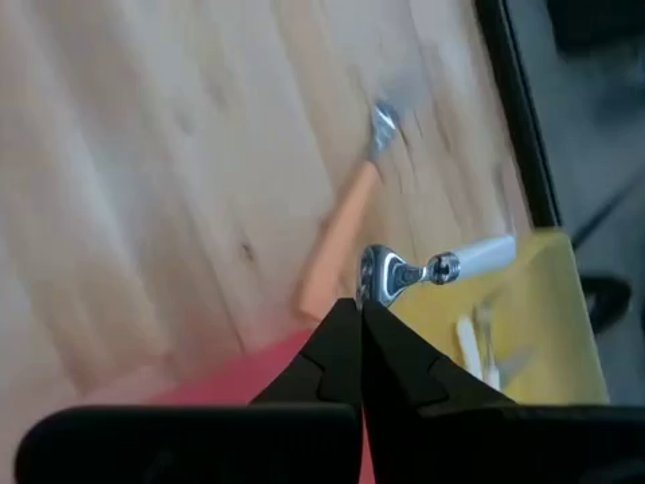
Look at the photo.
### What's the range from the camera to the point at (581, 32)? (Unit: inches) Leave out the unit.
89.8

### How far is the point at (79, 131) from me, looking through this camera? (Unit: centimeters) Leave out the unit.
19.7

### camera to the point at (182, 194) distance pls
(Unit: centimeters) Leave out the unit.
22.5

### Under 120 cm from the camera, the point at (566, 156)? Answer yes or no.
no

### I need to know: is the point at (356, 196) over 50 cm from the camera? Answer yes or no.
no

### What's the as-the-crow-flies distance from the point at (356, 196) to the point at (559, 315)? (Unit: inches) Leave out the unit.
7.7

